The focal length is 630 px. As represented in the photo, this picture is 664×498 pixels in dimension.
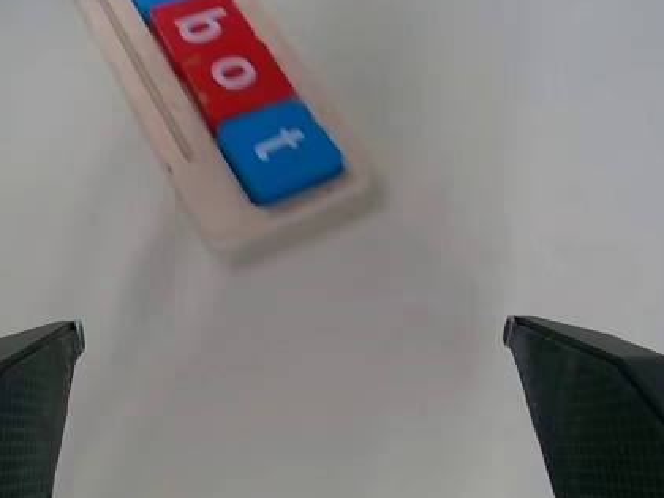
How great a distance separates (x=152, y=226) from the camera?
21.2cm

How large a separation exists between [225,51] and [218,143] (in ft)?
0.141

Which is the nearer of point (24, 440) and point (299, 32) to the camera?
point (24, 440)

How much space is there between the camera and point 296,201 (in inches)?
8.54

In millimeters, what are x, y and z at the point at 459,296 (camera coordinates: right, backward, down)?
(39, -200, 15)

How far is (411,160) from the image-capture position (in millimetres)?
228

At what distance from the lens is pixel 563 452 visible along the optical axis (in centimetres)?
8.9

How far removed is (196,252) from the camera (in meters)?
0.207

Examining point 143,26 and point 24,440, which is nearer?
point 24,440

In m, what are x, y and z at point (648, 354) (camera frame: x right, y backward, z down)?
(0.039, -0.080, 0.013)

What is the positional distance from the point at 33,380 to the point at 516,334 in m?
0.076

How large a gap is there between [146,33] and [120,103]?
0.039 metres

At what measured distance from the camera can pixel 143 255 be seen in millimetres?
206

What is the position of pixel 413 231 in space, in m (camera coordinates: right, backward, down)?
(0.027, -0.212, -0.006)

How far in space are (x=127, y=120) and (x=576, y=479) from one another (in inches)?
8.11

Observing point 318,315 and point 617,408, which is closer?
point 617,408

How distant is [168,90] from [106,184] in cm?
4.9

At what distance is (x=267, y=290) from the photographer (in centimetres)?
20.1

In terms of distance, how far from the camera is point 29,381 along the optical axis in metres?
0.077

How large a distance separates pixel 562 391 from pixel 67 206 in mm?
183

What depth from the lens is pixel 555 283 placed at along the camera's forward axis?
0.205 metres
